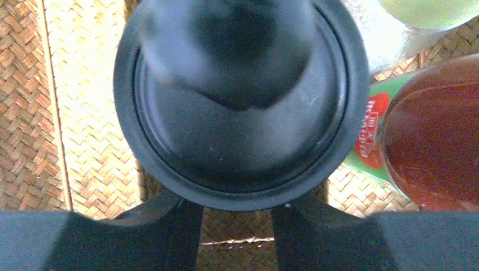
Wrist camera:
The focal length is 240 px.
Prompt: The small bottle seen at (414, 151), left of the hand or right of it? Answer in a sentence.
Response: The small bottle seen at (414, 151) lies to the gripper's right.

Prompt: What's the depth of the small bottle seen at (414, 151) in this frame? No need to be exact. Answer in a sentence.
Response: From the lens, the small bottle seen at (414, 151) is about 73mm away.

